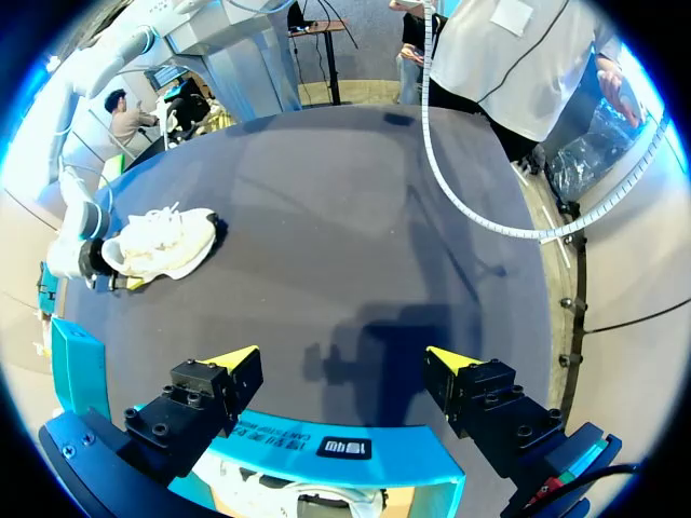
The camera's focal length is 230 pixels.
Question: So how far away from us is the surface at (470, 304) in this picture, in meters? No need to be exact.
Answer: 0.29 m

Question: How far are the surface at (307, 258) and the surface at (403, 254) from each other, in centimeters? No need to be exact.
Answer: 14 cm

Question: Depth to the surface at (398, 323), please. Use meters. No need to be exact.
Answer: 0.30 m

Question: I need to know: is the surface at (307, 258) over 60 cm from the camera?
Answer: No

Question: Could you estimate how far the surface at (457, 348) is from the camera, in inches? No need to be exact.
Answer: 11 in

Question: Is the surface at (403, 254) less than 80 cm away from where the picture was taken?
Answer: Yes

